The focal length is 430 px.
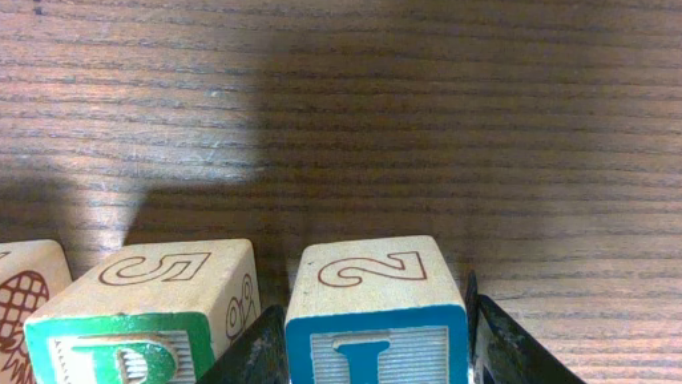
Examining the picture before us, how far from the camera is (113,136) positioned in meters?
0.094

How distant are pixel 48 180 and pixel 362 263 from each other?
7.0 cm

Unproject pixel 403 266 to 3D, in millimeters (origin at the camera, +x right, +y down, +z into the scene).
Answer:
(12, 14, 84)

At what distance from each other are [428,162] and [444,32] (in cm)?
2.7

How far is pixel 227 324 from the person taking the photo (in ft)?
0.262

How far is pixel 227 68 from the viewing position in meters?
0.089

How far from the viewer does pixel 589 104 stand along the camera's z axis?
8.8cm

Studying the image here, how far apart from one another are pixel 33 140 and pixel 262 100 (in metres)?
0.049

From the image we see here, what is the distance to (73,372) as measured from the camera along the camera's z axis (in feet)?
0.239

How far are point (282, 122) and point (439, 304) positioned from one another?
4.9cm

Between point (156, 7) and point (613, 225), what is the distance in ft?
0.358

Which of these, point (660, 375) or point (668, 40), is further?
point (660, 375)

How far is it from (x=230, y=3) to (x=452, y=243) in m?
0.069

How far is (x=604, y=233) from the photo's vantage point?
0.315 feet

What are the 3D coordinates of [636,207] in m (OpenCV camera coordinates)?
(0.068, 0.004, 0.094)

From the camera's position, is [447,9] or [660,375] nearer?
[447,9]

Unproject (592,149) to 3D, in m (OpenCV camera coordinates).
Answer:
(0.055, -0.009, 0.091)

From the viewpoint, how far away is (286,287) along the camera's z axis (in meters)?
0.102

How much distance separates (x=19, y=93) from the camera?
9.2 centimetres

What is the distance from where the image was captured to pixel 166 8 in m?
0.086
